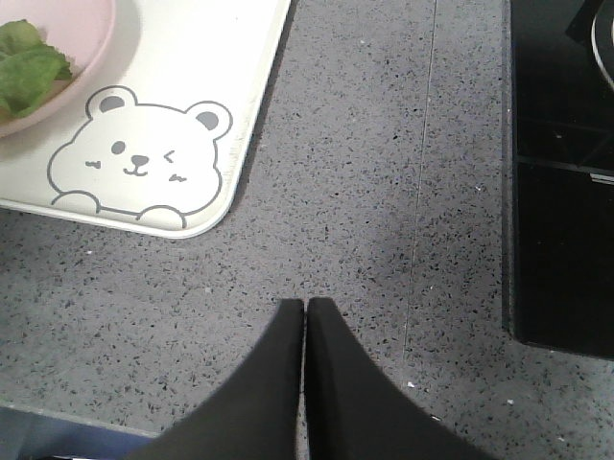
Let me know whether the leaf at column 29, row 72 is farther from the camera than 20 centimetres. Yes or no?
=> Yes.
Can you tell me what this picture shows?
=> A view from above of a white board with a cartoon bear face, a pink dish holding something green and leafy, and a black object on the right, all on a speckled grey surface.
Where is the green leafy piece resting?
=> on the pink dish
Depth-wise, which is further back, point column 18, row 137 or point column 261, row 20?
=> Point column 261, row 20.
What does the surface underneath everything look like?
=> It is a grey, speckled, stone-like countertop.
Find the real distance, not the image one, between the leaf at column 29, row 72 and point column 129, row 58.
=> 8 centimetres.
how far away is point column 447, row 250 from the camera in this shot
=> 29 centimetres.
